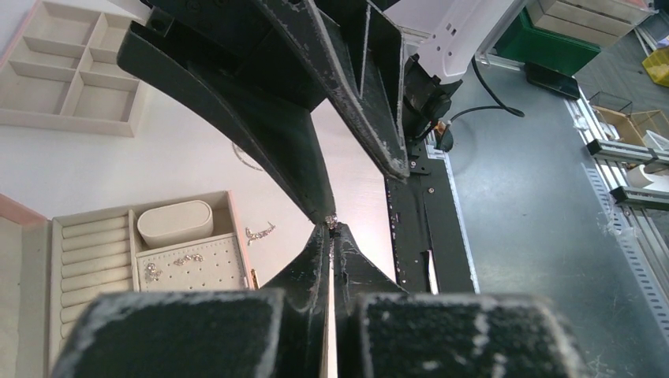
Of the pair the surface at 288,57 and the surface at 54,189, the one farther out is the surface at 54,189.
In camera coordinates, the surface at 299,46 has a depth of 130 millimetres.
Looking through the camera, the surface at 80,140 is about 452 millimetres away.
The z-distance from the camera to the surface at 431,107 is 512 millimetres.
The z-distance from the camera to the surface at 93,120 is 445 millimetres.
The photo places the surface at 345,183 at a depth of 534 millimetres.
